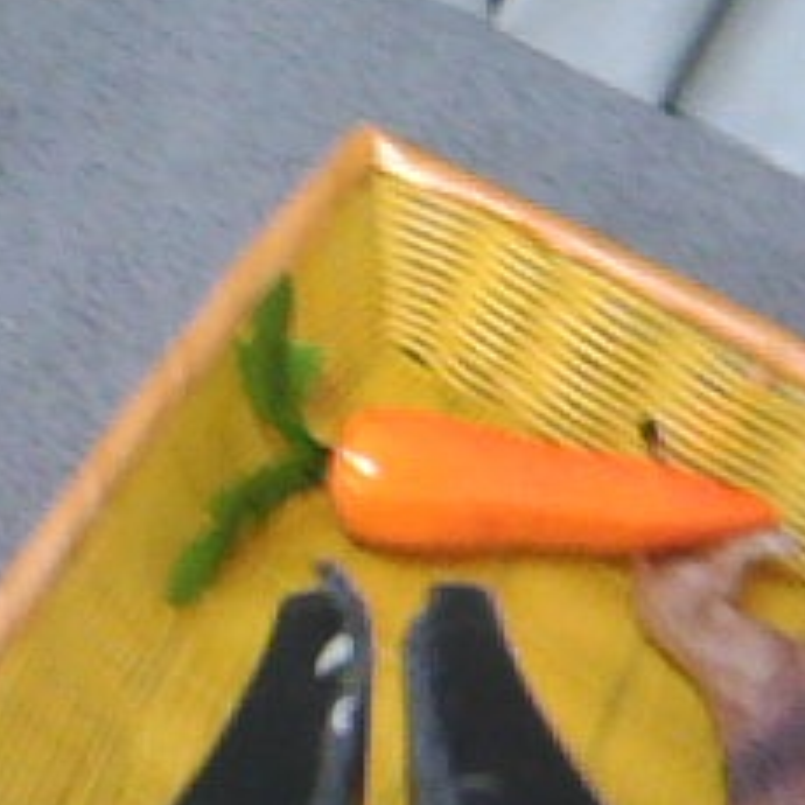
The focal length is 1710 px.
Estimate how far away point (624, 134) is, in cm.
67.0
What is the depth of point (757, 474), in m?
0.54
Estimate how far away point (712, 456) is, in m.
0.54
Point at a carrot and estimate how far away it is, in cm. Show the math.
Location: (446, 484)
Edge pixels: (331, 473), (780, 518)
Apparent span = sqrt((780 - 331)^2 + (518 - 473)^2) = 451 px
Real span: about 14.0 cm
Depth = focal length * real span / apparent span = 1710 * 14.0 / 451 = 53.1 cm
